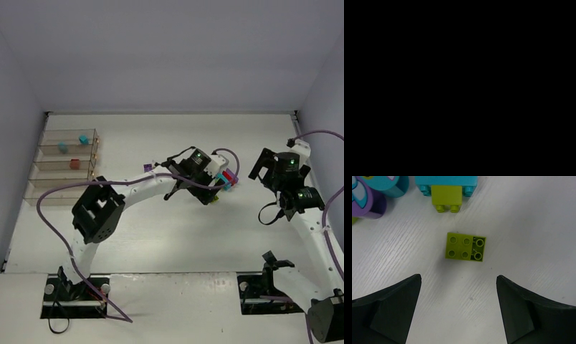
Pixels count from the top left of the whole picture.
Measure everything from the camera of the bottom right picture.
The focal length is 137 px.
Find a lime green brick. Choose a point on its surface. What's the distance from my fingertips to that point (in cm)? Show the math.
Where the fingertips would meet: at (457, 277), depth ≈ 14.9 cm
Lime green brick: at (464, 247), depth ≈ 16.5 cm
Ahead = object depth − fingertip depth = 16.5 − 14.9 = 1.6 cm
Right of the fingertips ≈ 0.8 cm
Down from the fingertips ≈ -3.5 cm
Total distance = √(ahead² + right² + down²) = √(1.6² + 0.8² + (-3.5)²) = 3.9 cm
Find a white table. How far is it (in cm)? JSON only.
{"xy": [534, 218], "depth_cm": 18.3}
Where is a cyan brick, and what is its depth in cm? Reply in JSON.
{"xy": [447, 181], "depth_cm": 13.6}
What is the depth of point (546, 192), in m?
0.177
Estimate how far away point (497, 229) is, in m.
0.182
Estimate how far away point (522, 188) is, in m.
0.173
